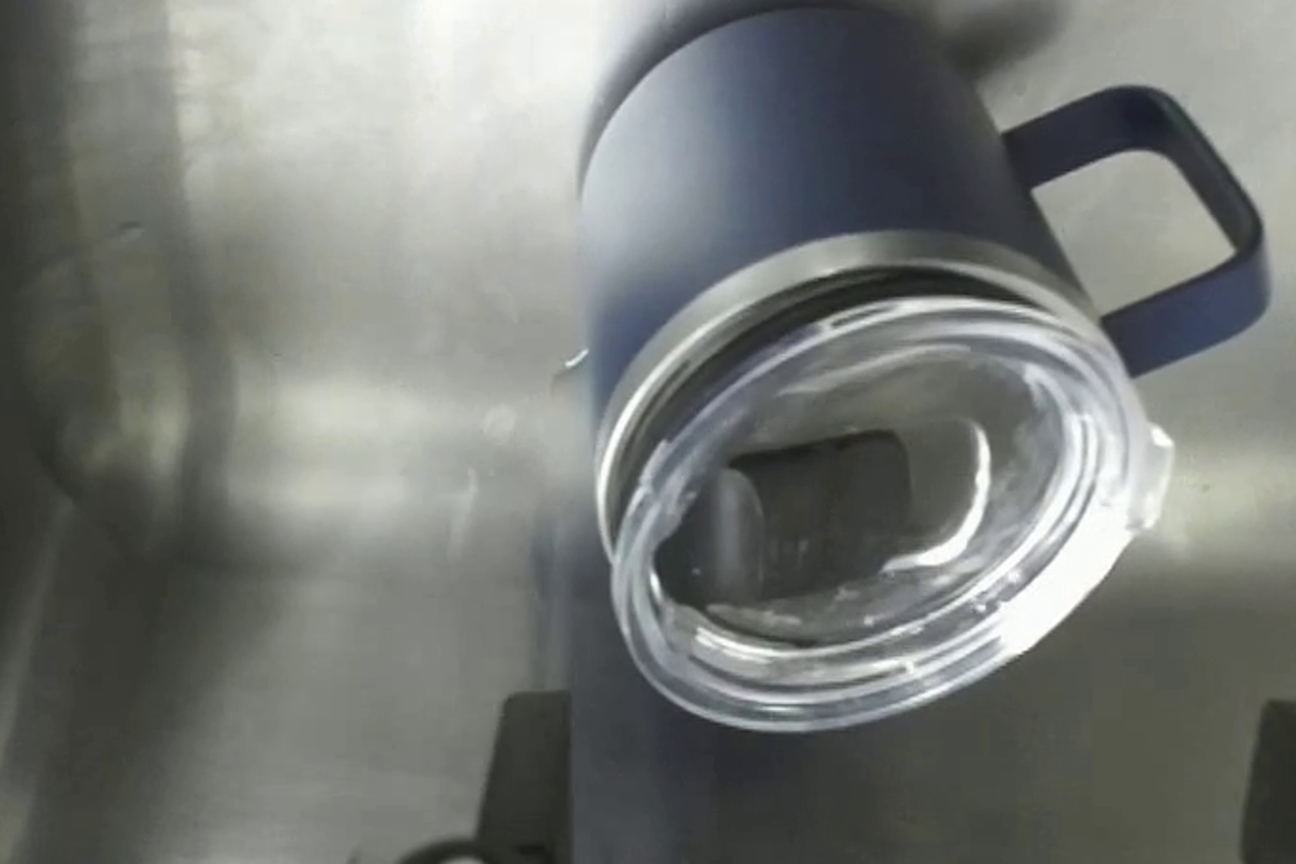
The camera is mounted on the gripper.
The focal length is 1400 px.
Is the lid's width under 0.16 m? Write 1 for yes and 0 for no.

1

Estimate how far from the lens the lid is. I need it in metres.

0.234 m

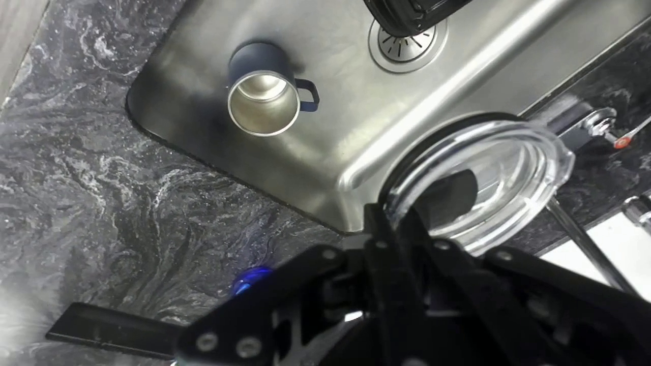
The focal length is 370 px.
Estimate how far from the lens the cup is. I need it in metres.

0.509 m

